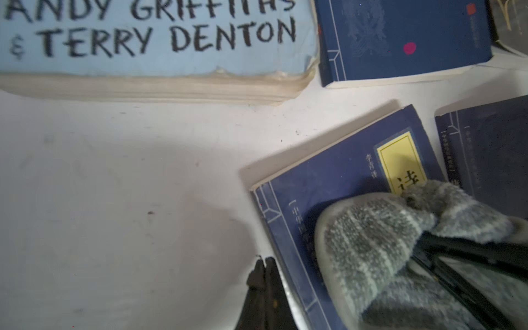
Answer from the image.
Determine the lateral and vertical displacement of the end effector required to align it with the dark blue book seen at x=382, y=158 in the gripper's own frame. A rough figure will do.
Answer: 8 cm to the right and 3 cm up
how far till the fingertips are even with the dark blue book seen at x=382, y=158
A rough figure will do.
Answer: 5 cm
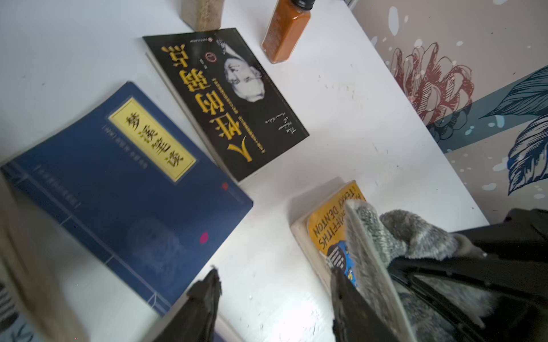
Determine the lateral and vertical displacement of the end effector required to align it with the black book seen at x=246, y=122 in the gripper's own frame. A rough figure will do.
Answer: 4 cm to the left and 2 cm up
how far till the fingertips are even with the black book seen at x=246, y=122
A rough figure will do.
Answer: 21 cm
